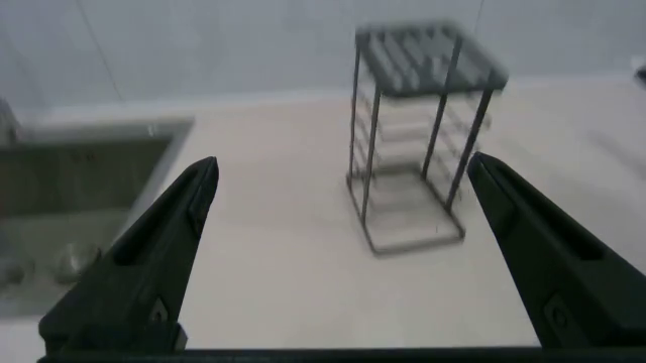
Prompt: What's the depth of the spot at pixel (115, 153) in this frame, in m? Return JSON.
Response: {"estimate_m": 0.625}

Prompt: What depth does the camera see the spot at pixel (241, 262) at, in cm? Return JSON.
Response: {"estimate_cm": 37.7}

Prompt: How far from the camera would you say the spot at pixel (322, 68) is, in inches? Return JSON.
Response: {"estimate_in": 28.6}

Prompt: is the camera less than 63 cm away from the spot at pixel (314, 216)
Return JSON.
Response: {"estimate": true}

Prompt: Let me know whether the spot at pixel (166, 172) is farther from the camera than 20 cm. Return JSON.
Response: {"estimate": true}

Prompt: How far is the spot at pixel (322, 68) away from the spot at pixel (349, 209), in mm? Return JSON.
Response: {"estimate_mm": 404}

